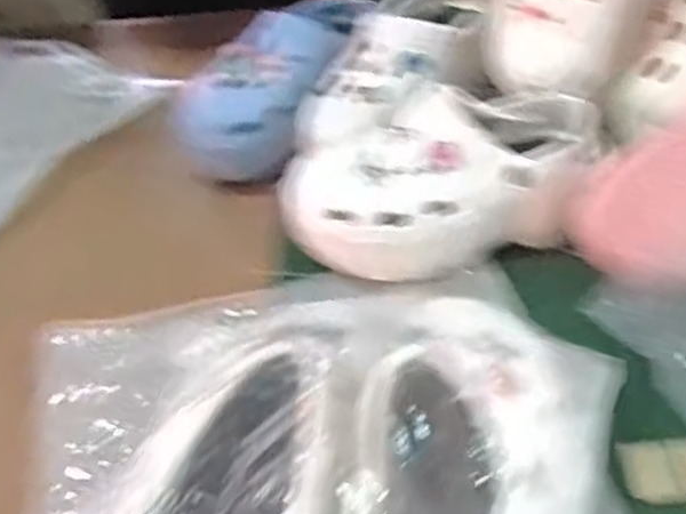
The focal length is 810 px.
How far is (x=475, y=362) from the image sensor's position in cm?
41.3

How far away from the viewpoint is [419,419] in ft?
1.170

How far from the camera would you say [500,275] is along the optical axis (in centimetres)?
61.9

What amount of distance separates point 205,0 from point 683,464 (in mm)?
944

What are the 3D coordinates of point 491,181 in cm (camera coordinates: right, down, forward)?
(10.9, -5.6, 59.2)

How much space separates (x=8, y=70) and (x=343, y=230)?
61.7 centimetres

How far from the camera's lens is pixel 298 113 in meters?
0.728

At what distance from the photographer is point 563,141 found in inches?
24.03

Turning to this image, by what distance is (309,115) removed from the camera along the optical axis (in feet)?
2.388

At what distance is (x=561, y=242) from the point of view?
2.004 ft

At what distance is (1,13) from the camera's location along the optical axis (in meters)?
0.998

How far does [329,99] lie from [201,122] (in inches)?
4.92

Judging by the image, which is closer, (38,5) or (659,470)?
(659,470)

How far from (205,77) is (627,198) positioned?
40.9 cm

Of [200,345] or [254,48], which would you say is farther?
[254,48]

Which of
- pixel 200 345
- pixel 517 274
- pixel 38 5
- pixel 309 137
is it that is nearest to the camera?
pixel 200 345

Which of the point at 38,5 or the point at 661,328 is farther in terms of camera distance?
the point at 38,5

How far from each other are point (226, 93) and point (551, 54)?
0.962 ft

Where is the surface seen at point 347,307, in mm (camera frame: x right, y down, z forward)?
(3, 32, 516)

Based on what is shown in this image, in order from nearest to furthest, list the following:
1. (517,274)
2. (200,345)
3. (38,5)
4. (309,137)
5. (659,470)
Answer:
1. (659,470)
2. (200,345)
3. (517,274)
4. (309,137)
5. (38,5)

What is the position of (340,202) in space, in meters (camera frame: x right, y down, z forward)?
(-0.001, -0.040, 0.607)

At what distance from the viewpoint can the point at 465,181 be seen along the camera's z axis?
0.593 meters

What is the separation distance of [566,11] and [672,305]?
277 millimetres
